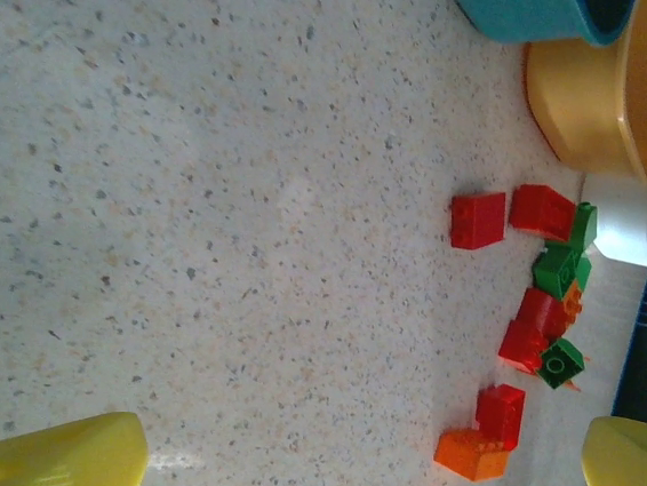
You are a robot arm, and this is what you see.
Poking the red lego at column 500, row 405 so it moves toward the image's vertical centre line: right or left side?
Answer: right
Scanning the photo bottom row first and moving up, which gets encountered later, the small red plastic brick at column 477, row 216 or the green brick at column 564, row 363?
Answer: the small red plastic brick
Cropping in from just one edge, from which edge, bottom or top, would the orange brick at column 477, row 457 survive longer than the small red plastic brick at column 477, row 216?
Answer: top
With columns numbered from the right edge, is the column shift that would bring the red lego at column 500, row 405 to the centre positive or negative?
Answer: positive
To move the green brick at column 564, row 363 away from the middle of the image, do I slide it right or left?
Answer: right
